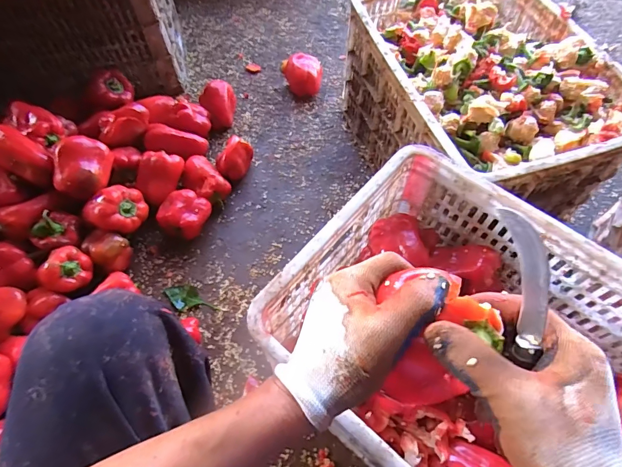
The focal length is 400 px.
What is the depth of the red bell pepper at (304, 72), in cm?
100.1
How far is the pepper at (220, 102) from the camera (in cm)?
94.7
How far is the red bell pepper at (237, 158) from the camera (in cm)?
85.8
